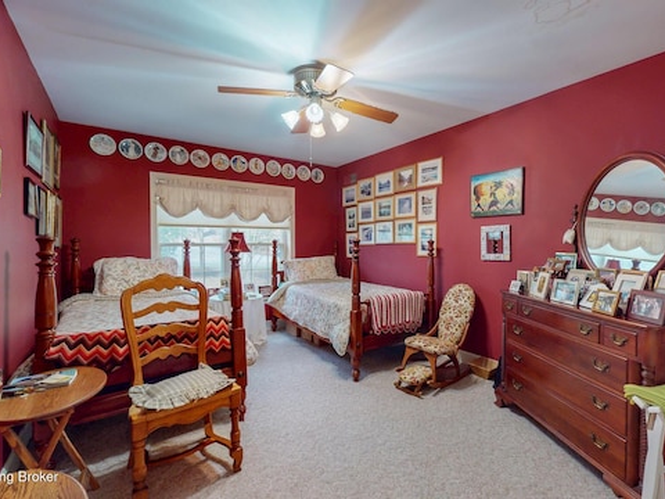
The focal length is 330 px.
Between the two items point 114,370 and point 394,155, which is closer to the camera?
point 114,370

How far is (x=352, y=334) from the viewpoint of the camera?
3.22m

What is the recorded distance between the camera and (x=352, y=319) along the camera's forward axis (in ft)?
10.6

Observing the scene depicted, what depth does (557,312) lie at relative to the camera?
1.94 m

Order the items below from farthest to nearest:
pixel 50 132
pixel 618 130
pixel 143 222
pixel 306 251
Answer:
pixel 306 251 → pixel 143 222 → pixel 50 132 → pixel 618 130

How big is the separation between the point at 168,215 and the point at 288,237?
1.69 meters

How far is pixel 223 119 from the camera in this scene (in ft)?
11.9

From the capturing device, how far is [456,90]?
8.87 ft

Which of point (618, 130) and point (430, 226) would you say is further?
point (430, 226)

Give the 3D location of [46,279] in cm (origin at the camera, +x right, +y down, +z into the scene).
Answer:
(-152, 16, 197)

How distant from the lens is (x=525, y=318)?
7.35 ft

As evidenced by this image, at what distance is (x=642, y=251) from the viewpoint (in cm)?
193

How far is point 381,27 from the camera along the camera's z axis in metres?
1.92

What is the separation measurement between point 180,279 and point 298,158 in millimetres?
3532

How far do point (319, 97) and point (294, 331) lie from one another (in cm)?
331

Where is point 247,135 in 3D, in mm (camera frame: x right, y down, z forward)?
(-995, -1394, 4135)

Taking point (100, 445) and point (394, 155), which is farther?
point (394, 155)

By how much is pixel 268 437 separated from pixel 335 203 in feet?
13.1

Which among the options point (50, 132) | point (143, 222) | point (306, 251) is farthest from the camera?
point (306, 251)

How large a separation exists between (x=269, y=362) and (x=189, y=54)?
9.73 ft

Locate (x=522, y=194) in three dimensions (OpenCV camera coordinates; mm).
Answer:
(1812, -516, 2877)

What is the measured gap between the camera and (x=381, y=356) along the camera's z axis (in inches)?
151

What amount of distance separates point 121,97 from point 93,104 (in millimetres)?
412
